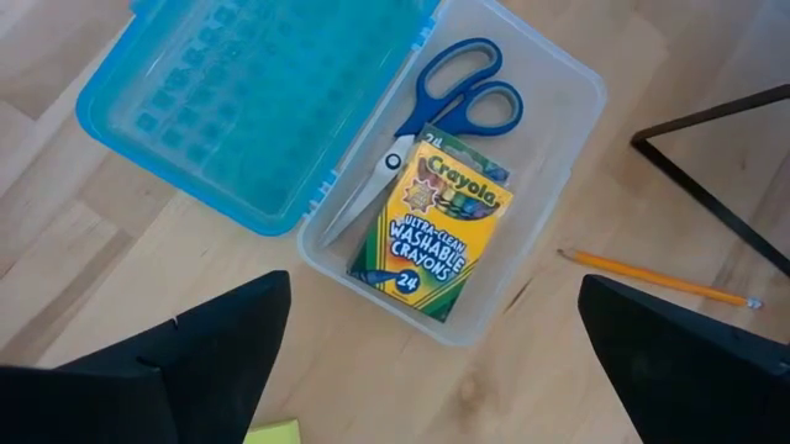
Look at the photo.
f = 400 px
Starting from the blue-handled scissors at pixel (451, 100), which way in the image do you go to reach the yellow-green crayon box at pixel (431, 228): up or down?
Down
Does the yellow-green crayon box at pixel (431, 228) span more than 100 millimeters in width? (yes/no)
No
